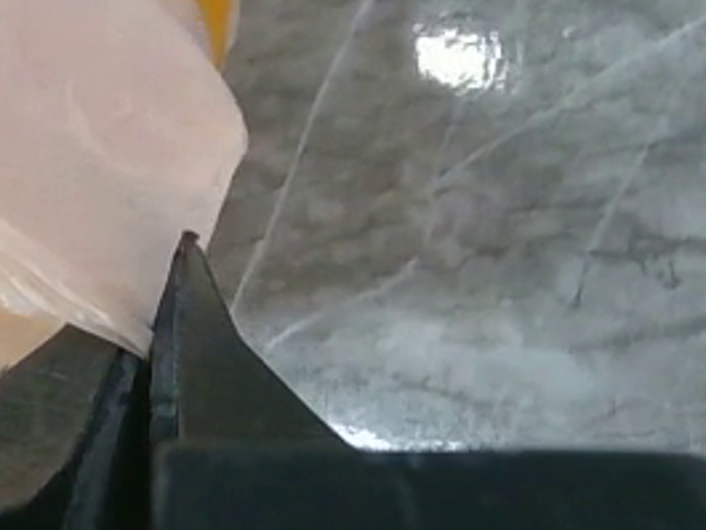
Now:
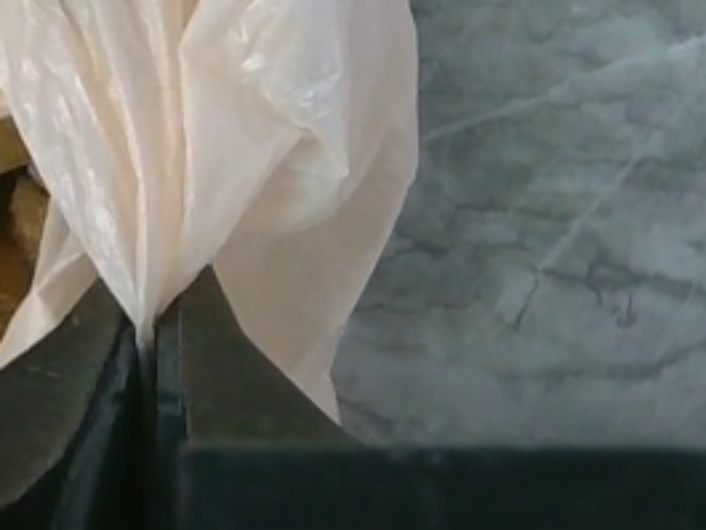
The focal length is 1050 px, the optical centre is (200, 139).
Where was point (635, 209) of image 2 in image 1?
[658, 185]
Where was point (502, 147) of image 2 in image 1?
[533, 155]
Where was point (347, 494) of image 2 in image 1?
on the gripper
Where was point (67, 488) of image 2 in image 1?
on the gripper
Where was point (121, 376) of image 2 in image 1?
on the gripper
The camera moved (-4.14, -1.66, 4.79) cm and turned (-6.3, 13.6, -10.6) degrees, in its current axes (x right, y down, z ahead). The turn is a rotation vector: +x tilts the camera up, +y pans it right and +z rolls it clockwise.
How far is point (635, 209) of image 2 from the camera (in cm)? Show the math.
Match in image 1: (658, 185)
Lens distortion: small
With the camera's turn undone = (658, 185) rotated by (6.3, -13.6, 10.6) degrees = (380, 126)
Shift in x = 380 - 635 = -255 px
Pixels from centre = 380 - 200 = 180 px
Depth = (focal length × move right - pixels from centre × move ahead) / shift = (1050 × (-4.14) - 180 × 4.79) / (-255) = (-4347 - 862.2) / (-255) = -5209.2 / (-255) = 20.4 cm
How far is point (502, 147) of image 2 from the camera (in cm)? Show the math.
Match in image 1: (533, 155)
Lens distortion: small
With the camera's turn undone = (533, 155) rotated by (6.3, -13.6, 10.6) degrees = (277, 77)
Shift in x = 277 - 502 = -225 px
Pixels from centre = 277 - 200 = 77 px
Depth = (focal length × move right - pixels from centre × move ahead) / shift = (1050 × (-4.14) - 77 × 4.79) / (-225) = (-4347 - 368.83) / (-225) = -4715.83 / (-225) = 21.0 cm
